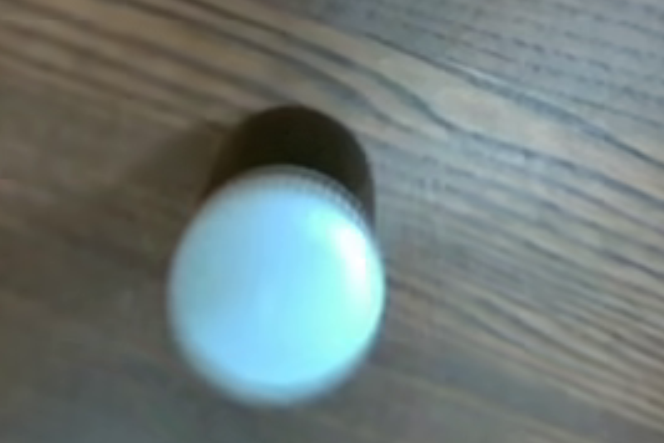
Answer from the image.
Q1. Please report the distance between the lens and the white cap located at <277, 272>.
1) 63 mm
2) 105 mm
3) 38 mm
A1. 2) 105 mm

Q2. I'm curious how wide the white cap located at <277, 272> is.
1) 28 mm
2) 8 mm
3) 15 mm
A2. 1) 28 mm

